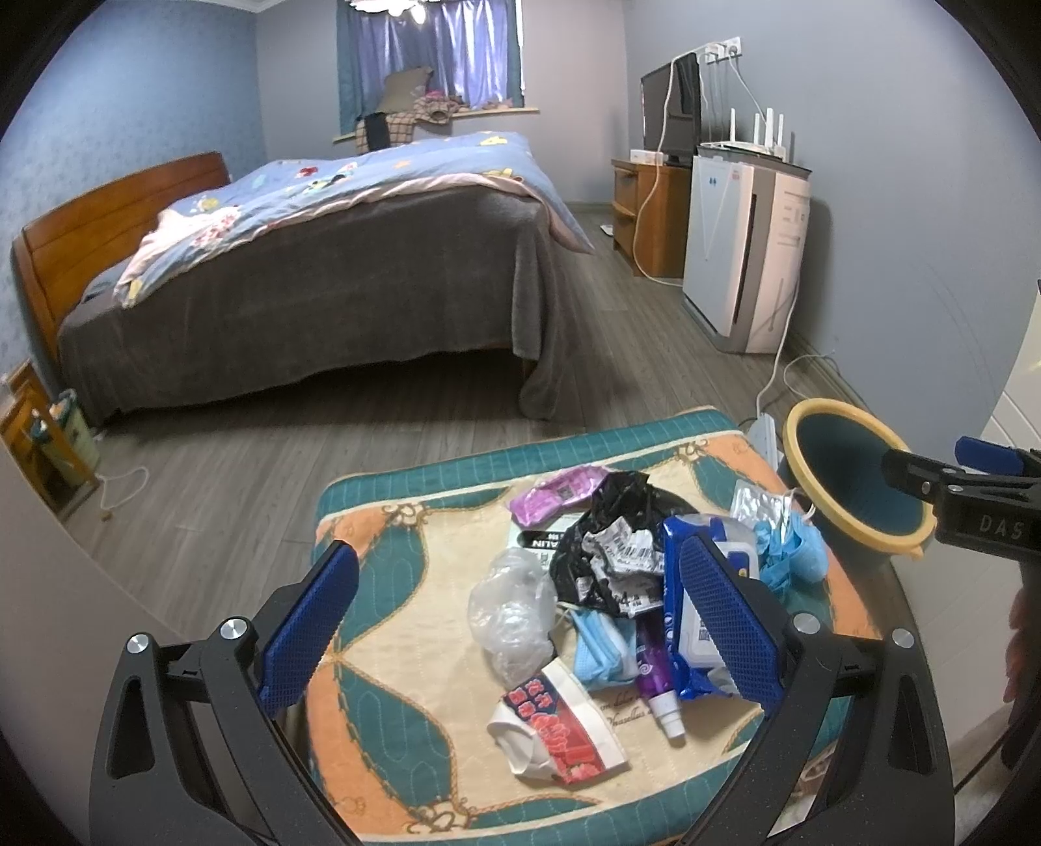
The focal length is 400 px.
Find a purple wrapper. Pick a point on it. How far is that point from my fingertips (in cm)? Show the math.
Where the fingertips would meet: at (520, 534), depth ≈ 13.1 cm
Purple wrapper: at (554, 495), depth ≈ 37.4 cm
Forward = object depth − fingertip depth = 37.4 − 13.1 = 24.3 cm
Right of the fingertips ≈ 3.1 cm
Down from the fingertips ≈ 2.7 cm
Straight-line distance = √(forward² + right² + down²) = √(24.3² + 3.1² + 2.7²) = 24.6 cm
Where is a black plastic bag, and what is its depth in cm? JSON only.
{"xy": [612, 528], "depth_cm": 30.7}
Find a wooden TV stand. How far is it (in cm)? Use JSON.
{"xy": [651, 207], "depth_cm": 135.5}
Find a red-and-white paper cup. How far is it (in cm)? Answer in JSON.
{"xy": [554, 723], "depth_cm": 22.7}
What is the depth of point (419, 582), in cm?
34.1
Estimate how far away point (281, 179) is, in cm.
150.6
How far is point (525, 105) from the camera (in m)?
2.29
